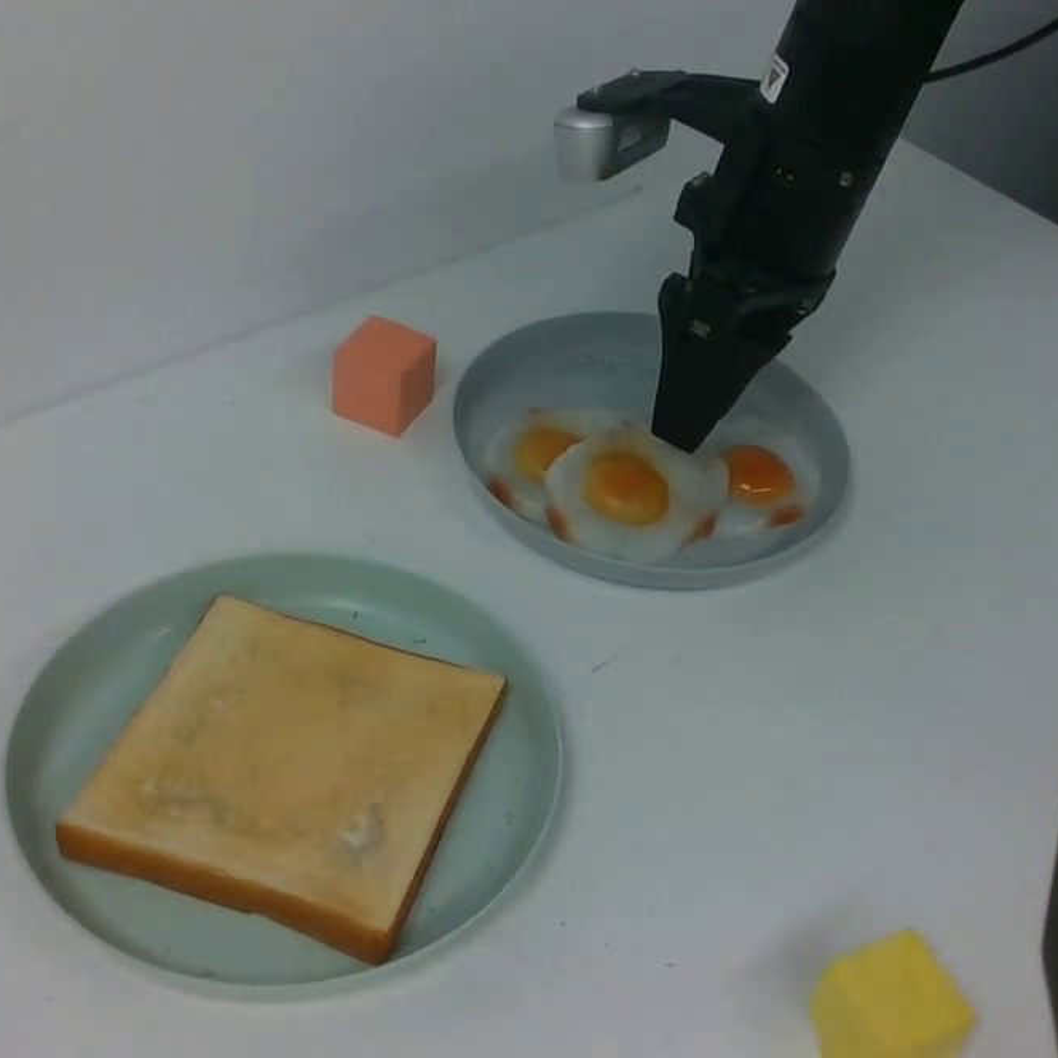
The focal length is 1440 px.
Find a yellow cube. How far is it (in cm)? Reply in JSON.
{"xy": [891, 1001], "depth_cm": 44.8}
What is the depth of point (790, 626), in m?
0.613
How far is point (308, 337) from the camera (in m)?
0.717
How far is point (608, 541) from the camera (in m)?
0.628
